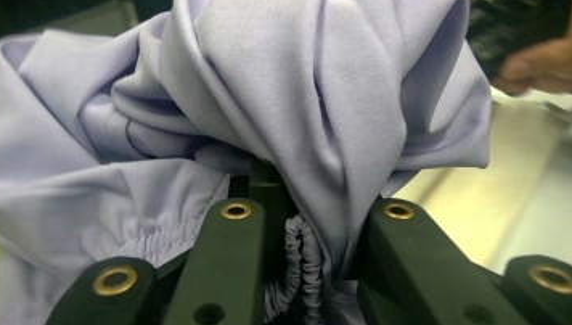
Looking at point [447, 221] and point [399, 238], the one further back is point [447, 221].
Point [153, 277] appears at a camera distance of 0.059 m.
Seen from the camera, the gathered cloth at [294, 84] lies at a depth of 0.077 m.
